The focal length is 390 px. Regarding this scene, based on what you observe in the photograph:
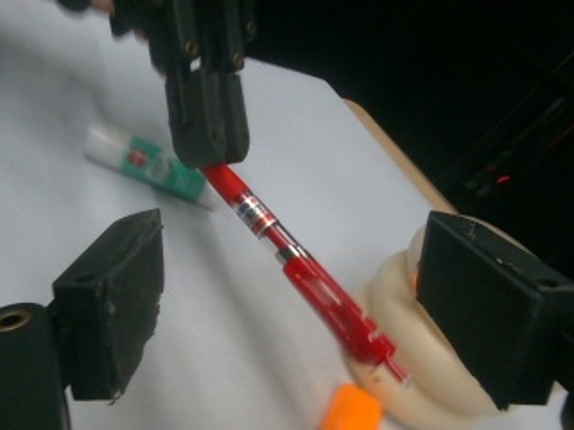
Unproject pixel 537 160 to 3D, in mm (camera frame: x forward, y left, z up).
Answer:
(1865, -1127, 248)

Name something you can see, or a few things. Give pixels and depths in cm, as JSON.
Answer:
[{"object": "pen", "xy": [295, 260], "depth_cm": 15.2}]

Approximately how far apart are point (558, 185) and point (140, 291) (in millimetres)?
2001

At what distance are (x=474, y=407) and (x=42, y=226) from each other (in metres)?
0.247

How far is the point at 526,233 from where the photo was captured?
68.77 inches

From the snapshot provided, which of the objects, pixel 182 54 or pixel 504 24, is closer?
pixel 182 54

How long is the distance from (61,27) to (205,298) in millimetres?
302

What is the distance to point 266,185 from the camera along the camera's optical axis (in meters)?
0.339

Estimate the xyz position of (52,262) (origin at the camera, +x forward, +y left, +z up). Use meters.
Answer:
(0.190, 0.121, -0.025)

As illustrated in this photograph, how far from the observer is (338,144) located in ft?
1.562

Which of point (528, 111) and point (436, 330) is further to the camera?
point (528, 111)

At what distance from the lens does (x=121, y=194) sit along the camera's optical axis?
0.805 feet

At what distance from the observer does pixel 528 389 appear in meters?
0.075

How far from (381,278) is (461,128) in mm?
1386

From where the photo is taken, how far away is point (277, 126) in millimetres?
429

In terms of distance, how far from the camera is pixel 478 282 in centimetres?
8.3

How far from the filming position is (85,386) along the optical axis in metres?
0.067

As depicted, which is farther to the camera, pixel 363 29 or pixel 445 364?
pixel 363 29
